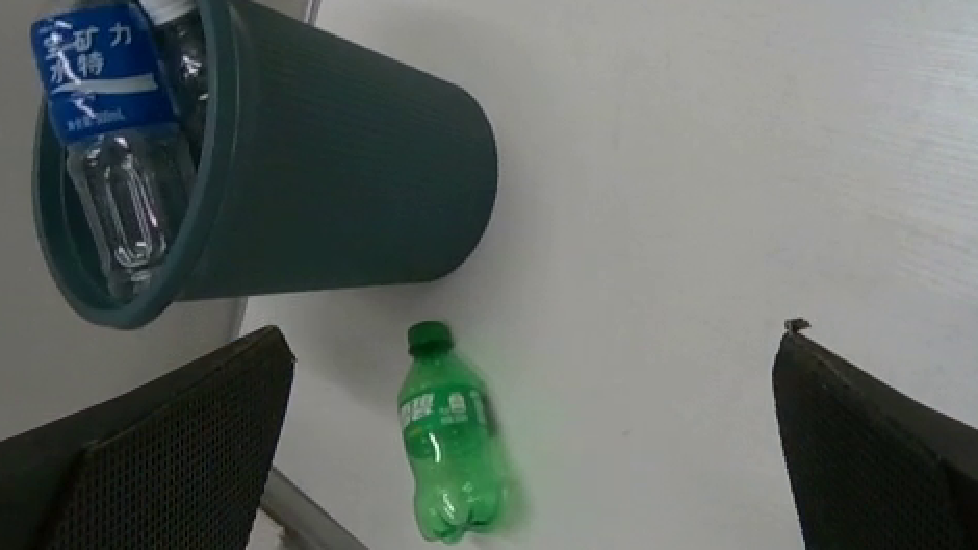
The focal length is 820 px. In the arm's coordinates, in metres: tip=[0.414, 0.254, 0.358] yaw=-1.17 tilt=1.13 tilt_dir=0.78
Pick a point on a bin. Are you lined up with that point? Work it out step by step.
Bin: pixel (338, 155)
Where the gripper would land, going straight down: (961, 343)
Error right in the picture ≈ -0.298 m
Error up in the picture ≈ 0.107 m
Picture right, in the arm's axes = (cos(yaw), sin(yaw)) = (cos(-1.17), sin(-1.17)) = (0.390, -0.921)
Picture up, in the arm's axes = (-sin(yaw), cos(yaw)) = (0.921, 0.390)
Move = error right × picture right + error up × picture up = -0.298 × (0.390, -0.921) + 0.107 × (0.921, 0.390) = (-0.018, 0.316) m
Goal = tip + move = (0.414, 0.254) + (-0.018, 0.316) = (0.396, 0.570) m
Distance to move = √((-0.018)² + 0.316²) = 0.317 m
Lined up (within 0.02 m)? 0.317 ≥ 0.02, so no
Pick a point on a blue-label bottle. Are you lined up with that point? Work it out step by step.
Blue-label bottle: pixel (96, 82)
Where the gripper would land, going straight down: (961, 343)
Error right in the picture ≈ -0.391 m
Error up in the picture ≈ 0.144 m
Picture right, in the arm's axes = (cos(yaw), sin(yaw)) = (cos(-1.17), sin(-1.17)) = (0.390, -0.921)
Picture up, in the arm's axes = (-sin(yaw), cos(yaw)) = (0.921, 0.390)
Move = error right × picture right + error up × picture up = -0.391 × (0.390, -0.921) + 0.144 × (0.921, 0.390) = (-0.020, 0.416) m
Goal = tip + move = (0.414, 0.254) + (-0.020, 0.416) = (0.394, 0.670) m
Distance to move = √((-0.020)² + 0.416²) = 0.416 m
Lined up (within 0.02 m)? 0.416 ≥ 0.02, so no
